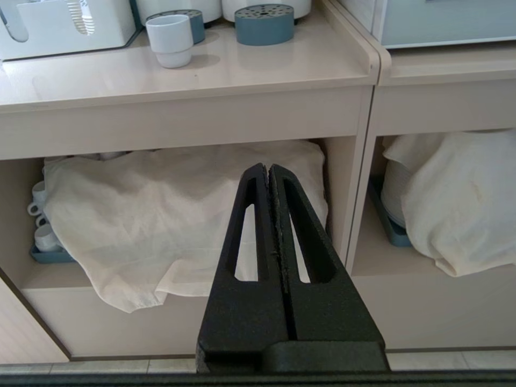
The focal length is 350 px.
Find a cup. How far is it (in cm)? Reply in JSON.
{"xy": [169, 28], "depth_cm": 57.3}
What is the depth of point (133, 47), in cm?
74.5
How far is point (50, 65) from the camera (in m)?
0.698
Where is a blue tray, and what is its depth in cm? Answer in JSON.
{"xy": [396, 233], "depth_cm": 88.2}
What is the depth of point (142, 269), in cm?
88.0
